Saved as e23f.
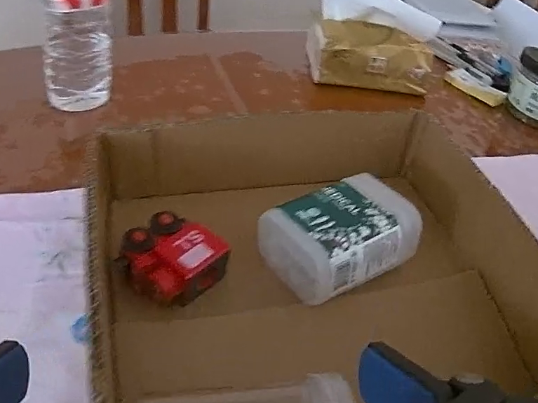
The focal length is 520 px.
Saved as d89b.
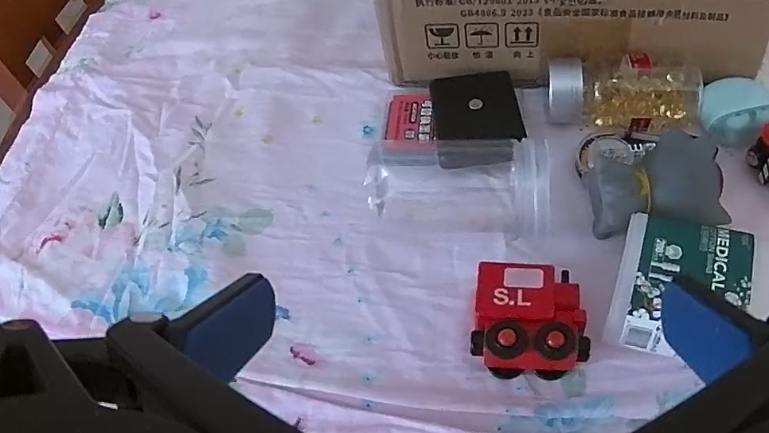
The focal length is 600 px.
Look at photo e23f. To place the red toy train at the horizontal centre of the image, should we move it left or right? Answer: right
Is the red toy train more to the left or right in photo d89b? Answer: right
